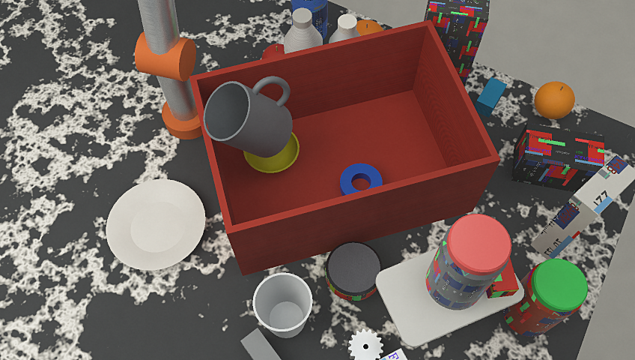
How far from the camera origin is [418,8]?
6.740 feet

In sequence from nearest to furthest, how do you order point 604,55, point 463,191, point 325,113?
point 463,191 < point 325,113 < point 604,55

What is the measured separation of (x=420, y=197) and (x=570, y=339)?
303 mm

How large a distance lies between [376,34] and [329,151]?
21.2 centimetres

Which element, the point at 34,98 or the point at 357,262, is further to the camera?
the point at 34,98

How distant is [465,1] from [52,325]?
2.608 ft

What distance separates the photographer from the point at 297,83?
0.940 metres

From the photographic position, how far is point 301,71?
916 mm

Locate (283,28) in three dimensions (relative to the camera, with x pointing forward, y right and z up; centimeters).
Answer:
(112.6, -6.5, 28.9)

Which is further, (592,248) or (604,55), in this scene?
(604,55)

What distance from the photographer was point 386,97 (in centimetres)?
104.8

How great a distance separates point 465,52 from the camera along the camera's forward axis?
97.3 cm

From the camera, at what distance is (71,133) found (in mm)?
1021

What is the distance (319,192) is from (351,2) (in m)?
1.287

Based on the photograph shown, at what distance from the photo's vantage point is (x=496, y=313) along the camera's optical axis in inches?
34.29

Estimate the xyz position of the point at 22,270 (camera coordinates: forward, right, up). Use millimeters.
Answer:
(908, -457, -139)

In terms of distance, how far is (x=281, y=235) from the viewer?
2.640 ft
